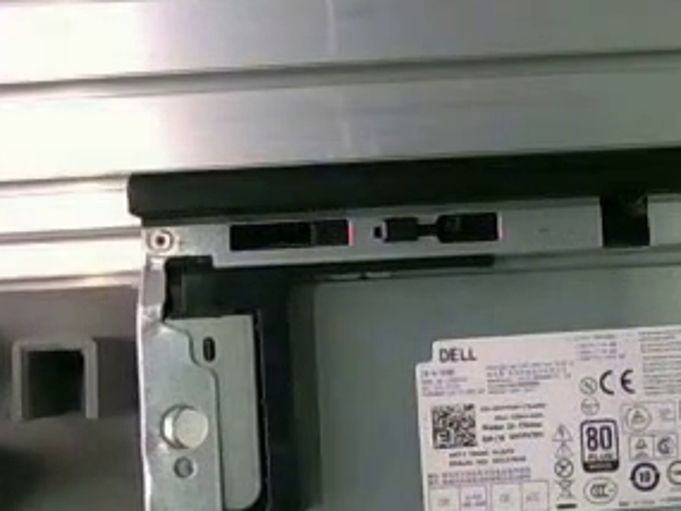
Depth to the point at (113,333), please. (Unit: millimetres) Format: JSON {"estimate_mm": 381}
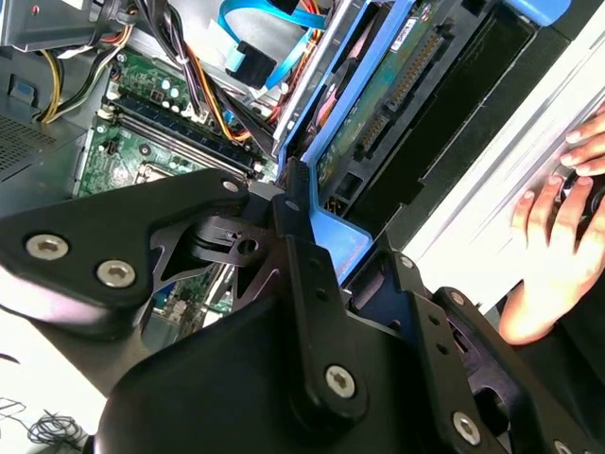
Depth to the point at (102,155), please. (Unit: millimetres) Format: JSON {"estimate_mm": 375}
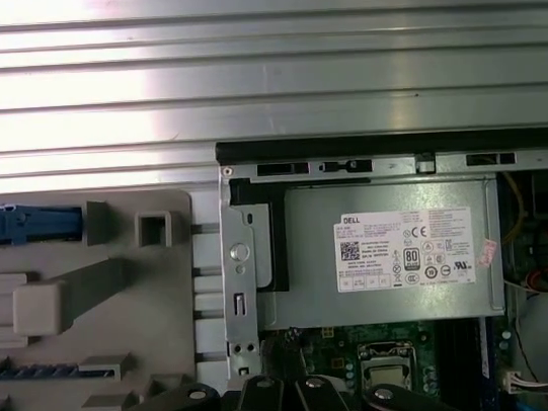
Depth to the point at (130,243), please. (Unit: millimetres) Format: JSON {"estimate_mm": 363}
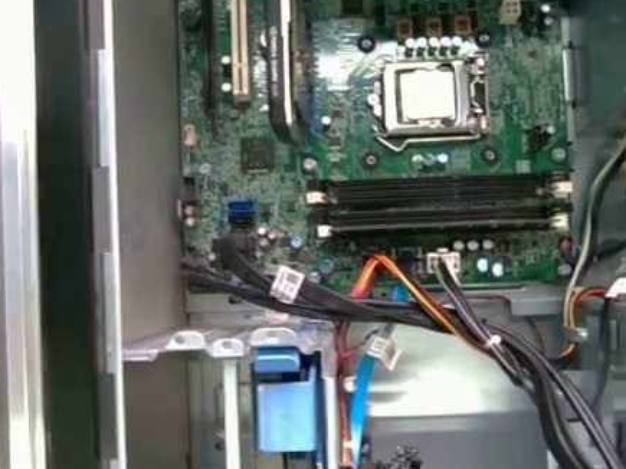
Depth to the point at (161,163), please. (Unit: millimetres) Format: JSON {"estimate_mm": 339}
